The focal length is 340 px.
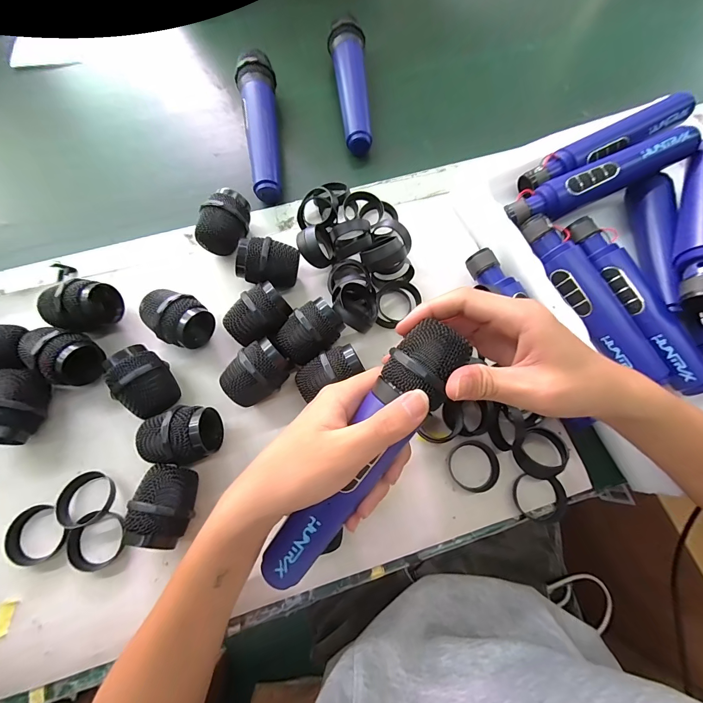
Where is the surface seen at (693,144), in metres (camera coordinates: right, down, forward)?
(0.338, -0.204, 0.333)

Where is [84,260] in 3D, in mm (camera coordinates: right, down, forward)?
(-291, -100, 367)

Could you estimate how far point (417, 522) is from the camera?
296mm

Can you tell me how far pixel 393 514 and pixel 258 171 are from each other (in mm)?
386

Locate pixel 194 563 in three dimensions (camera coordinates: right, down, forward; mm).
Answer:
(-93, 126, 200)

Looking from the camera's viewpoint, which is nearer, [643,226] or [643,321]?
[643,321]

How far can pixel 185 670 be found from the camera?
0.723ft

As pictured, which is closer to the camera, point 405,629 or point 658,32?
point 405,629

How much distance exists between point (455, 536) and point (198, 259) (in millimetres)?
374

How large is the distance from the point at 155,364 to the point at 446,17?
64.1cm

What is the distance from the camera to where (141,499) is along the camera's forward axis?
0.257 m

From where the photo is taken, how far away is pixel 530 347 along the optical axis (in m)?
0.205

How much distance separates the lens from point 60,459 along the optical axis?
30.5 centimetres

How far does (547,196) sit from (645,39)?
0.761m

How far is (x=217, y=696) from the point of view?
32.30 inches

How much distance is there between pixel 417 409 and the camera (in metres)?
0.189

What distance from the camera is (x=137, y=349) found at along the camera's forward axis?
300mm

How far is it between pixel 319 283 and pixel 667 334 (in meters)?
0.329

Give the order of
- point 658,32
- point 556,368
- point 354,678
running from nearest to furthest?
point 556,368 < point 354,678 < point 658,32

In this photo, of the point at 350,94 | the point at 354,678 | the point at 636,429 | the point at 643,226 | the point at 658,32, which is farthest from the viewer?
the point at 658,32

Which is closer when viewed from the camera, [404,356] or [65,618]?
[404,356]

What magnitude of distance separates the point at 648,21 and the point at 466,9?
0.521m

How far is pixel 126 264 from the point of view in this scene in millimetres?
361
